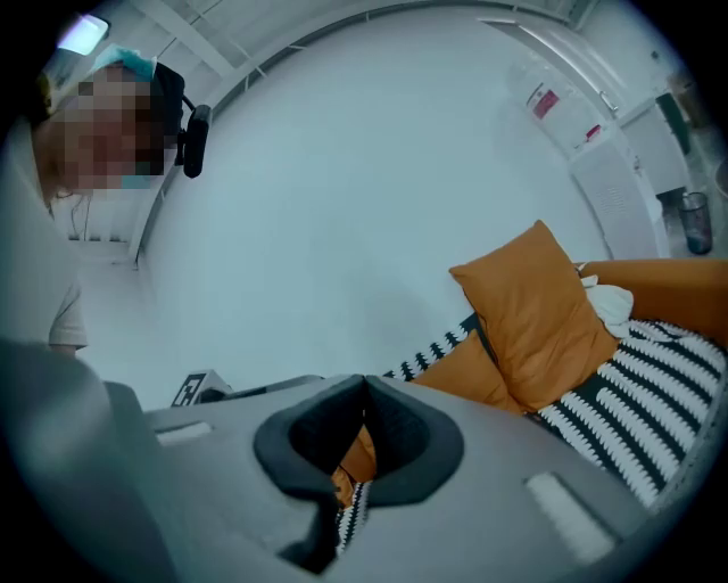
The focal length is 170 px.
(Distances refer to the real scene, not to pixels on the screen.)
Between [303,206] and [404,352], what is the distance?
0.778 meters

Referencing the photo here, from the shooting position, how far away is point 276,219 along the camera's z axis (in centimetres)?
74.1

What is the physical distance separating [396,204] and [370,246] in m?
0.202

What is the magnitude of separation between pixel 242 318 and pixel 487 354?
44.55 inches

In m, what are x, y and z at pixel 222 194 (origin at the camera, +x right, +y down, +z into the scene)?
(-0.882, -0.596, 0.806)

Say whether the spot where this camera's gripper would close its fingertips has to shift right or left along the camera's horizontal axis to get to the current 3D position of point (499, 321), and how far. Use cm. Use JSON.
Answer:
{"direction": "right", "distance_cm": 43.1}

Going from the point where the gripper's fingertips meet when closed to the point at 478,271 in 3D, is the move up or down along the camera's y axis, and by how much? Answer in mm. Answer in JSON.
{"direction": "up", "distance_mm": 113}

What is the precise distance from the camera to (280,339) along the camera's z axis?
2.582 feet

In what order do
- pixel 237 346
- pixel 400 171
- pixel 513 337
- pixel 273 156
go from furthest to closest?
pixel 237 346 → pixel 273 156 → pixel 400 171 → pixel 513 337

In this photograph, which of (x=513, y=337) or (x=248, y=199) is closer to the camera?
(x=513, y=337)

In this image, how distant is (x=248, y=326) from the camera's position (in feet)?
2.700

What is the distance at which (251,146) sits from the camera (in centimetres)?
74.5

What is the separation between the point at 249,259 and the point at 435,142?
1044 millimetres

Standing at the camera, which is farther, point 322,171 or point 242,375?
point 242,375

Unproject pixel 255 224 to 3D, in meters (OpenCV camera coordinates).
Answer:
(-0.558, -0.333, 0.767)

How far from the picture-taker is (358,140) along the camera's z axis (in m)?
0.639

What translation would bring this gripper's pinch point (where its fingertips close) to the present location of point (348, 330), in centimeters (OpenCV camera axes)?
(-5.7, 12.3, 60.9)

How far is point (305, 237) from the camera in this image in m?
0.720

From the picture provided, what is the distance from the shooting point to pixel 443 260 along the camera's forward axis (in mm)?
622

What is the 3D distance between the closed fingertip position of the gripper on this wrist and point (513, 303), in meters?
0.561

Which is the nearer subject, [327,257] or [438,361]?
[438,361]

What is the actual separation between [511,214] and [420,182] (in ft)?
1.336

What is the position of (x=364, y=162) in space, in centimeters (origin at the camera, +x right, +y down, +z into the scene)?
(0.4, -55.3, 64.5)

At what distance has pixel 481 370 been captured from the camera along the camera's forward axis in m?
0.435

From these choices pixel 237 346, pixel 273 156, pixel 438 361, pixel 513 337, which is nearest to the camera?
pixel 513 337

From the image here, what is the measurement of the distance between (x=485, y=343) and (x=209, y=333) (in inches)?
59.58

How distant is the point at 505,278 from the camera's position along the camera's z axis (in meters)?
0.452
